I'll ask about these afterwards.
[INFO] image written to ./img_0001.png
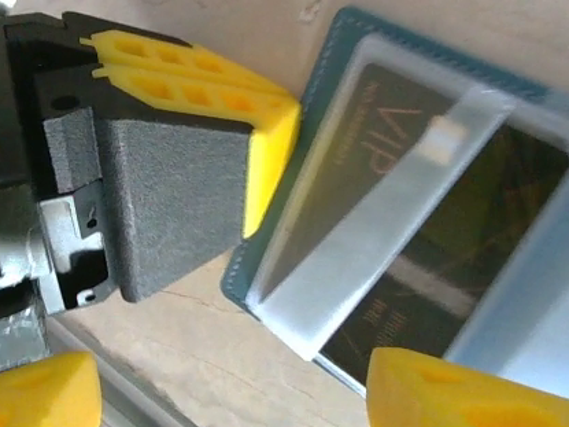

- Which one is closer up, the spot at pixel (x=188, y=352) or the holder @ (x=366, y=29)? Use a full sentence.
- Of the spot at pixel (x=188, y=352) and the holder @ (x=366, y=29), nearest the camera position is the holder @ (x=366, y=29).
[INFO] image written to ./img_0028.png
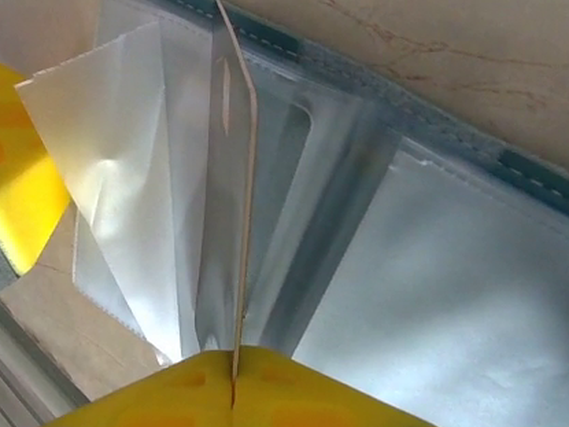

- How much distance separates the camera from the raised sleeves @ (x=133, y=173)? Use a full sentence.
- The z-distance from the camera to the raised sleeves @ (x=133, y=173) is 13 cm.
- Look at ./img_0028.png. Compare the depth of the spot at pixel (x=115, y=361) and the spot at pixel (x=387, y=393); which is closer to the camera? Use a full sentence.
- Comparing the spot at pixel (x=115, y=361) and the spot at pixel (x=387, y=393), the smaller distance from the camera belongs to the spot at pixel (x=387, y=393).
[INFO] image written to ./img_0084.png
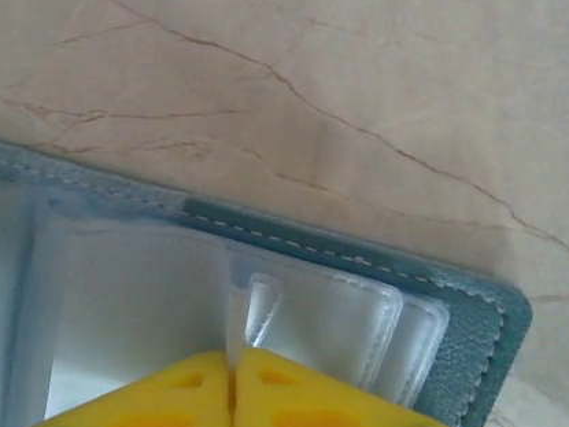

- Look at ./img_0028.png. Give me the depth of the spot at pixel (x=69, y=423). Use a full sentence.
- Relative to the camera, the spot at pixel (x=69, y=423) sits at a depth of 7 cm.
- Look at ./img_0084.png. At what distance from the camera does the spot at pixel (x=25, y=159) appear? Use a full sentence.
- The distance between the lens and the spot at pixel (x=25, y=159) is 9 cm.
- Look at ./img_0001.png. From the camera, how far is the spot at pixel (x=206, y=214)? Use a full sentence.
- The distance from the camera to the spot at pixel (x=206, y=214) is 14 cm.
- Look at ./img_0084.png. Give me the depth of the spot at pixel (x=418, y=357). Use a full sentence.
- The distance from the camera to the spot at pixel (x=418, y=357) is 10 cm.
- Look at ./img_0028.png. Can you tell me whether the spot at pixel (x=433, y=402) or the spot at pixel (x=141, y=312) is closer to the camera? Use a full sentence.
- Between the spot at pixel (x=141, y=312) and the spot at pixel (x=433, y=402), the nearer to the camera turns out to be the spot at pixel (x=433, y=402).
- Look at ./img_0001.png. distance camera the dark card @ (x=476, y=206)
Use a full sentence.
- The range from the camera to the dark card @ (x=476, y=206) is 14 cm.
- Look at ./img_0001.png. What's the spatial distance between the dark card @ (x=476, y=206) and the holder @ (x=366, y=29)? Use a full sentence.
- Measured in 3D, the distance from the dark card @ (x=476, y=206) to the holder @ (x=366, y=29) is 5 cm.
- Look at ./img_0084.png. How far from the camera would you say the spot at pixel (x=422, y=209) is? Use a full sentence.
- The spot at pixel (x=422, y=209) sits 9 cm from the camera.
